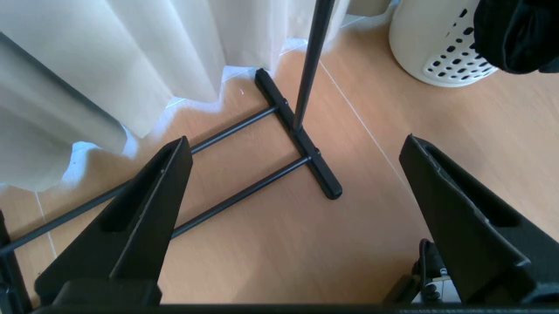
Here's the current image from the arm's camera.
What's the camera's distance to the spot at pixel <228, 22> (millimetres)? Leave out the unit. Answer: 627
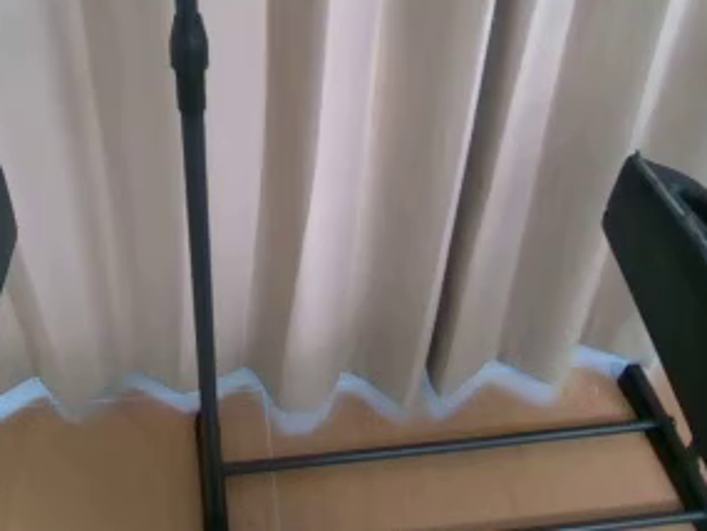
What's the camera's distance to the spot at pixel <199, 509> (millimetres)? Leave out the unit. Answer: 1279
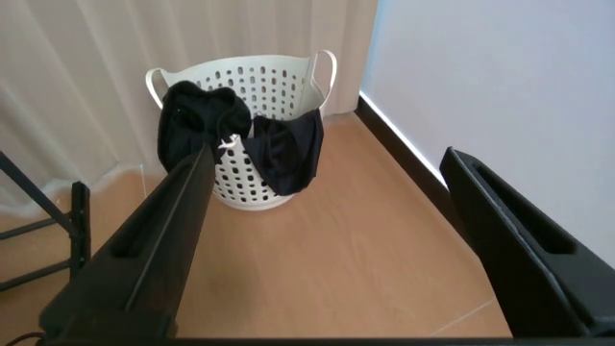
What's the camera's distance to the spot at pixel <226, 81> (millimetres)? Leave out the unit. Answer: 948
